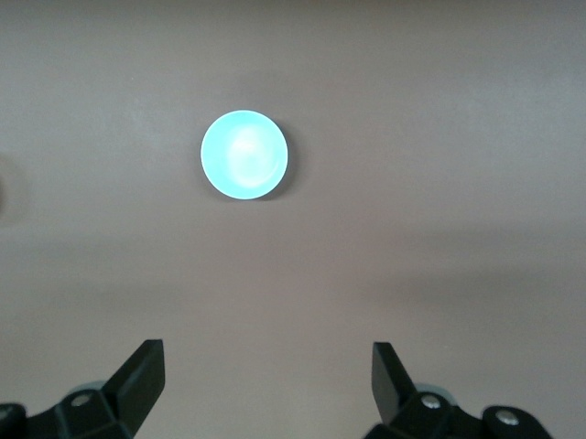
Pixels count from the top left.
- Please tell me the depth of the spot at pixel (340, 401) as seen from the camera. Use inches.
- 23 in
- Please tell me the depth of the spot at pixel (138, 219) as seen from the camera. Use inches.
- 22 in
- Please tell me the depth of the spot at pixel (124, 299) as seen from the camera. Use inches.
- 22 in
